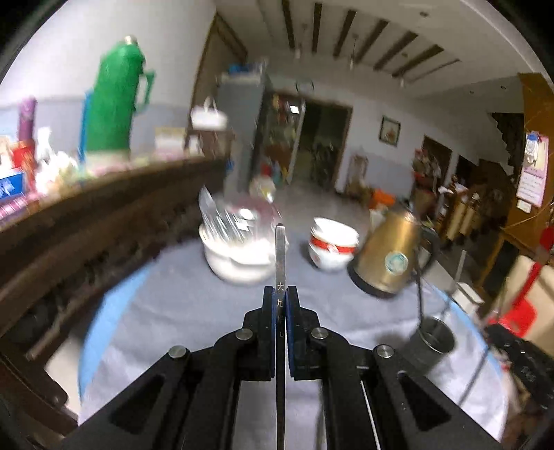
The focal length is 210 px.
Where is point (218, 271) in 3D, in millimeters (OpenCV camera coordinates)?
(-114, 67, 407)

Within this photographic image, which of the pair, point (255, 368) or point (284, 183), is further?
point (284, 183)

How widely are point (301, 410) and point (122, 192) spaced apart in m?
0.440

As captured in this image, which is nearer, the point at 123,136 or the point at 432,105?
the point at 123,136

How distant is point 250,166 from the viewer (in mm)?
2820

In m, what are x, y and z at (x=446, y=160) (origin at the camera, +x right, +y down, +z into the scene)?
(4.244, -1.914, 3.769)

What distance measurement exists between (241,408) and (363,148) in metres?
4.814

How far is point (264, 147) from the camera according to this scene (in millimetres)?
3520

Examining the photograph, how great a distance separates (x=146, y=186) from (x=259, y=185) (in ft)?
7.227

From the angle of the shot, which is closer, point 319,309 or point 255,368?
point 255,368

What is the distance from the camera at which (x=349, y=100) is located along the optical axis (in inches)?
143.77

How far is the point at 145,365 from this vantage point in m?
0.209

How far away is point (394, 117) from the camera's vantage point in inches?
142.83

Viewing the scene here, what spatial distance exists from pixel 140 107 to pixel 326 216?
290.5 centimetres

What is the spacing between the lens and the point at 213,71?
207.6 centimetres

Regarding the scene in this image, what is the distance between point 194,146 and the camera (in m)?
1.393

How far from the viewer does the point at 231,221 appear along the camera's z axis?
358 mm

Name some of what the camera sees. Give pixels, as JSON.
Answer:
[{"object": "flat steel handle", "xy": [280, 256]}]
